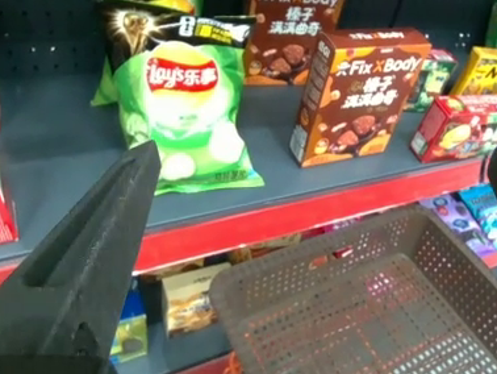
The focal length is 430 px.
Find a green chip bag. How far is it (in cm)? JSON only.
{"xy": [174, 50], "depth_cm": 46.3}
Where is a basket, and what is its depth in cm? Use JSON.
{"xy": [370, 314], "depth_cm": 60.2}
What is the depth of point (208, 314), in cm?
81.6
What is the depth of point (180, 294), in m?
0.738
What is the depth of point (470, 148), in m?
0.634
